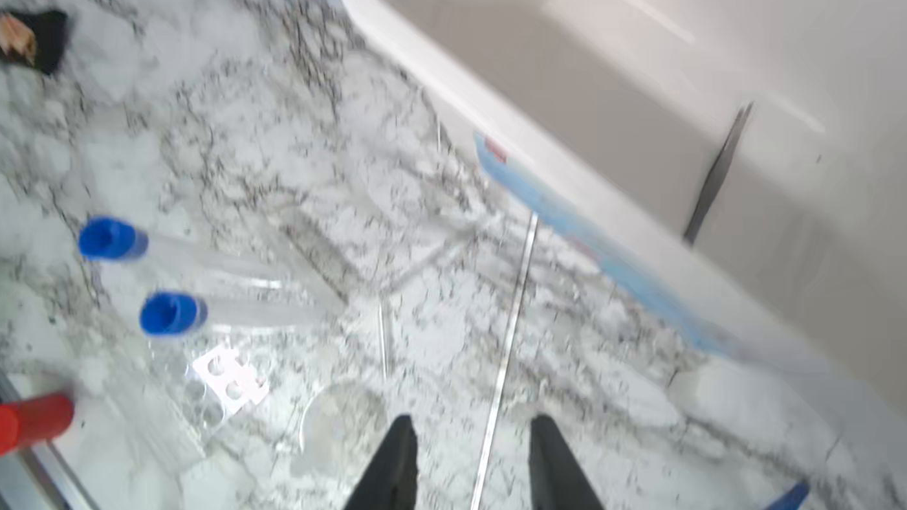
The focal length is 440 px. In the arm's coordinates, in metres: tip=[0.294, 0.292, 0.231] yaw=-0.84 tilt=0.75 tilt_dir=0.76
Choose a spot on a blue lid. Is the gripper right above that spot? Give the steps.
Blue lid: at (112, 239)
Where the gripper would land: (479, 364)
Error right in the image ≈ -0.140 m
Error up in the image ≈ 0.053 m
Image right, in the arm's axes = (cos(yaw), sin(yaw)) = (cos(-0.84), sin(-0.84)) = (0.667, -0.745)
Image up, in the arm's axes = (-sin(yaw), cos(yaw)) = (0.745, 0.667)
Move = error right * image right + error up * image up = -0.140 * (0.667, -0.745) + 0.053 * (0.745, 0.667) = (-0.054, 0.140) m
Goal = tip + move = (0.294, 0.292) + (-0.054, 0.140) = (0.240, 0.432) m
Length of the move = sqrt((-0.054)^2 + 0.140^2) = 0.150 m
Lined up (within 0.02 m)? 0.150 >= 0.02, so no
